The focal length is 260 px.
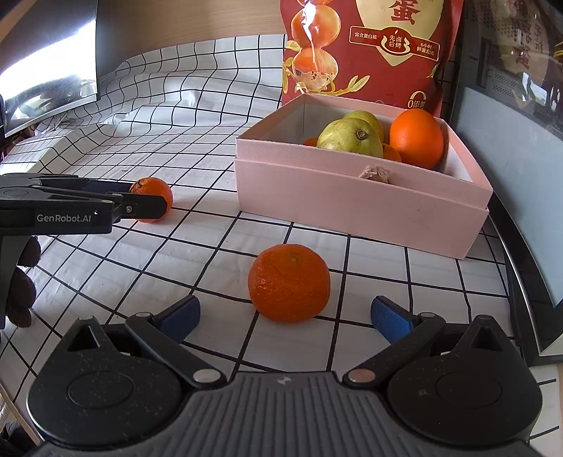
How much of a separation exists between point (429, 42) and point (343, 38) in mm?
112

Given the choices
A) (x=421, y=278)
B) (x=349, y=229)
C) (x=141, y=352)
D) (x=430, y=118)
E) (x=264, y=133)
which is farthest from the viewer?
(x=430, y=118)

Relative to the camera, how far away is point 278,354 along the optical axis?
0.437 feet

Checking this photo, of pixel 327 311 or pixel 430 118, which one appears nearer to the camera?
pixel 327 311

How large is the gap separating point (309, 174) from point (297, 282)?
84 mm

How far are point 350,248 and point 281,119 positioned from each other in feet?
0.513

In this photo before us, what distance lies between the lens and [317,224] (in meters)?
0.208

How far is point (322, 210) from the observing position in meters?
0.197

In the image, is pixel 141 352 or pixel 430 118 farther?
pixel 430 118

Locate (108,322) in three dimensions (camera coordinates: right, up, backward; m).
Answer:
(-0.118, -0.056, -0.140)

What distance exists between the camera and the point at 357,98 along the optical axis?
30.1 centimetres

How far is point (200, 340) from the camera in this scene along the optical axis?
13.8cm

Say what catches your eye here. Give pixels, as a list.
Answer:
- monitor (49,66)

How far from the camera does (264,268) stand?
0.450 ft

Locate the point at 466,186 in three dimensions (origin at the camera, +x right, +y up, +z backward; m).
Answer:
(0.123, 0.036, -0.144)

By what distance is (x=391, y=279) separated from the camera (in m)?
0.171

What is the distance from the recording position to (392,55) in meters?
0.248

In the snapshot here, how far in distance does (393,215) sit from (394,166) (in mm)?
38
